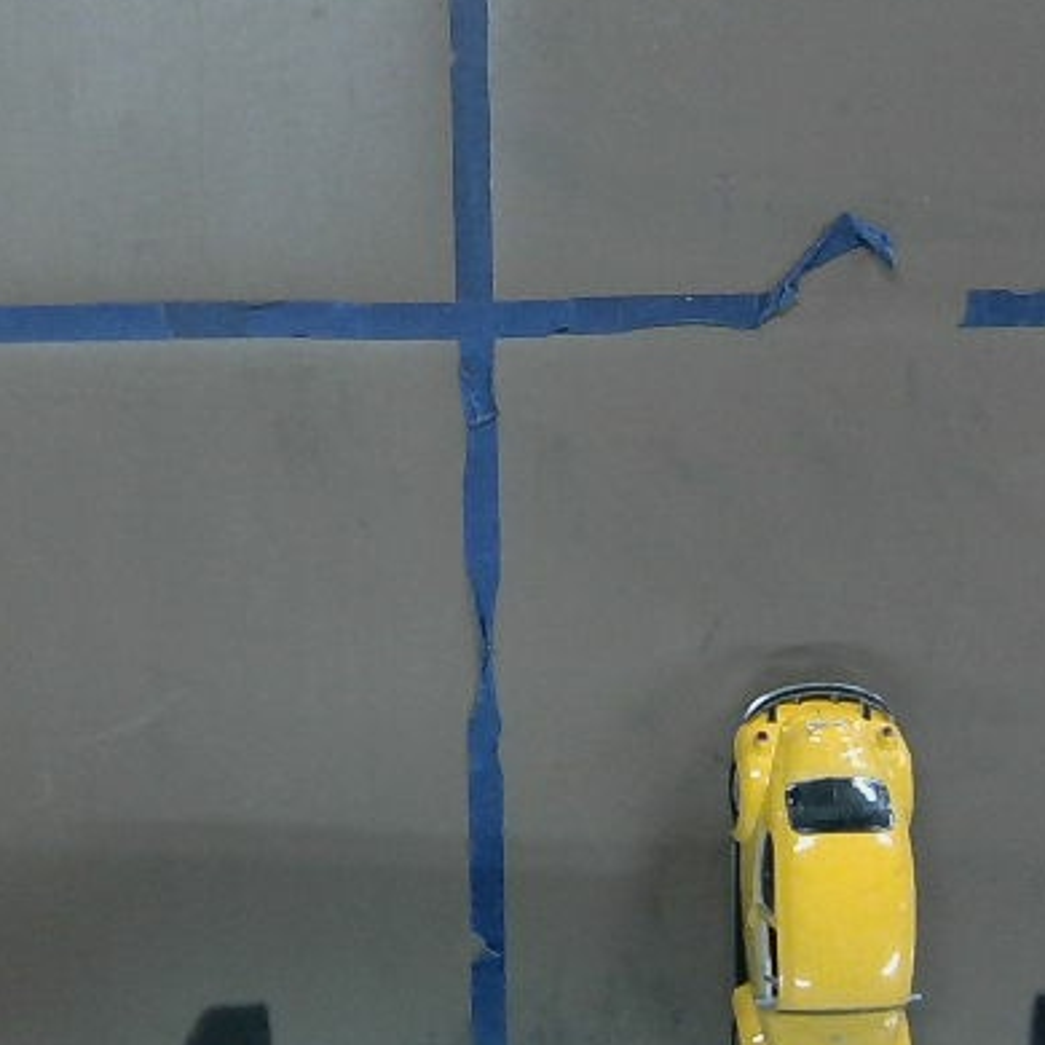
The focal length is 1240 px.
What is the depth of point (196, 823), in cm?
35.2
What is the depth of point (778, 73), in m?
0.336
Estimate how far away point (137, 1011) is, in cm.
35.7
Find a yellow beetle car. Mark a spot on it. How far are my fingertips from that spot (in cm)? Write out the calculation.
Where the fingertips would meet: at (646, 1039), depth ≈ 16.0 cm
Yellow beetle car: at (823, 789), depth ≈ 32.2 cm
Ahead = object depth - fingertip depth = 32.2 - 16.0 = 16.2 cm
Right of the fingertips ≈ 5.7 cm
Down from the fingertips ≈ -0.4 cm
Straight-line distance = √(ahead² + right² + down²) = √(16.2² + 5.7² + (-0.4)²) = 17.2 cm
